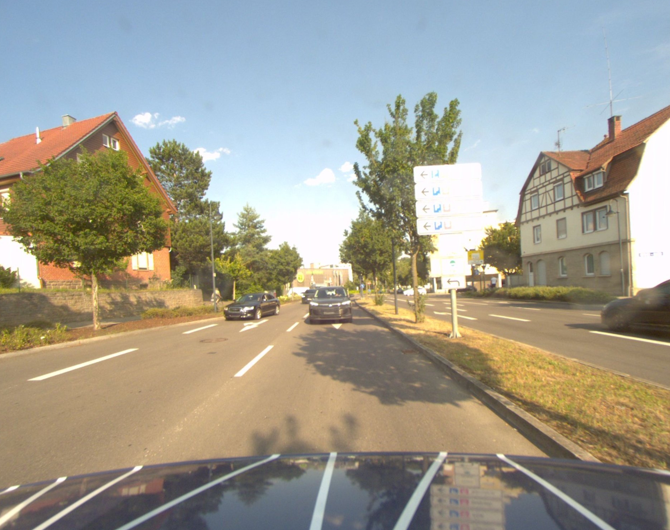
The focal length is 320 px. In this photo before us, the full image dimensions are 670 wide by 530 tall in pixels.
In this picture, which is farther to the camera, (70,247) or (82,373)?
(70,247)

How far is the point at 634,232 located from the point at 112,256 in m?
28.2

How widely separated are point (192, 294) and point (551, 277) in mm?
29751

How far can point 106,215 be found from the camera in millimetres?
11778

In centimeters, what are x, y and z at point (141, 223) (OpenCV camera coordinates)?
(-777, -161, 1313)

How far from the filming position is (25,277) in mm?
18325

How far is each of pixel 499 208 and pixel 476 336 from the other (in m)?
60.3

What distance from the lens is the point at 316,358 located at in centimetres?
749

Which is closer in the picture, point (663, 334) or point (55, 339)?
point (663, 334)

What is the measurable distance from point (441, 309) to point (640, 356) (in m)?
13.9

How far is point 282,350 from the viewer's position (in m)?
8.69

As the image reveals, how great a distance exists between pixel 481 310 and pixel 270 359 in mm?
15528

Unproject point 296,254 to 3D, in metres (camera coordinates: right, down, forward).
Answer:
(-4.50, -1.15, 37.70)

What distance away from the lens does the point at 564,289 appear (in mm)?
21544

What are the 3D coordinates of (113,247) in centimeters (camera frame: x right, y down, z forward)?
(-866, -63, 1272)

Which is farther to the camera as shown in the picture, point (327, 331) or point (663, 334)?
point (327, 331)

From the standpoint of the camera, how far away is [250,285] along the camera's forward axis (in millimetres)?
37934

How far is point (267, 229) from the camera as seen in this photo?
41.5 meters

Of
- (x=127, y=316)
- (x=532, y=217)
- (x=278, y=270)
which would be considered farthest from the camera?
(x=278, y=270)

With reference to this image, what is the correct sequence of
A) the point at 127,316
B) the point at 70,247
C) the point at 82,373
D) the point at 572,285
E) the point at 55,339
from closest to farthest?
the point at 82,373 < the point at 55,339 < the point at 70,247 < the point at 127,316 < the point at 572,285

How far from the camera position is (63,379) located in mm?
6387

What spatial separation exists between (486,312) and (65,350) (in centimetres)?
1823

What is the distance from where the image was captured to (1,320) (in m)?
14.5
